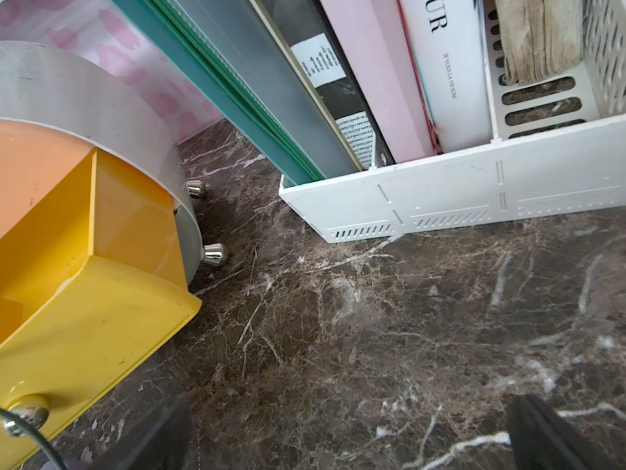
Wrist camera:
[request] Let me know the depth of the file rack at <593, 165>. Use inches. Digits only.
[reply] 7.4
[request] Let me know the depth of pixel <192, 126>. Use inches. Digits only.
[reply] 24.1
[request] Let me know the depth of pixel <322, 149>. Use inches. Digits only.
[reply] 10.8
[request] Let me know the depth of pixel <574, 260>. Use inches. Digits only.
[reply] 8.7
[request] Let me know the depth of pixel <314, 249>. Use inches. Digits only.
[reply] 13.6
